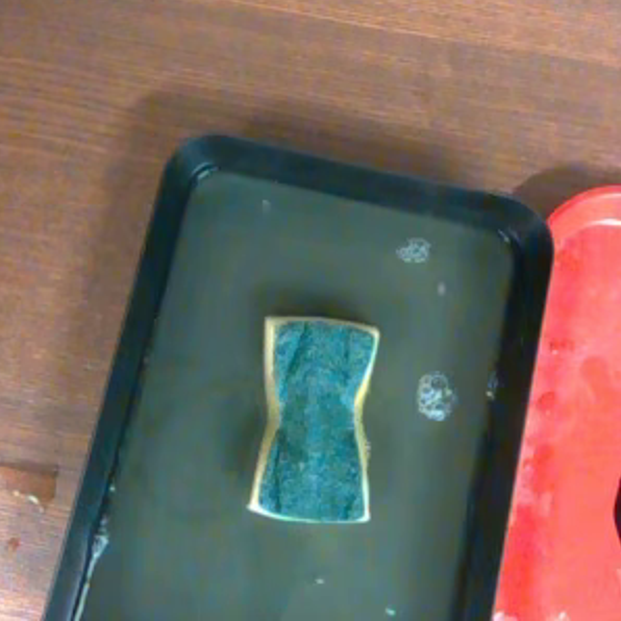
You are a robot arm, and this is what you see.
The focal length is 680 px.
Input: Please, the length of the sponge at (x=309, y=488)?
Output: 9.1 centimeters.
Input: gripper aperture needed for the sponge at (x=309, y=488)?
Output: 4.4 centimeters.
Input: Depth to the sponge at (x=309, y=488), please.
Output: 30.6 centimeters.
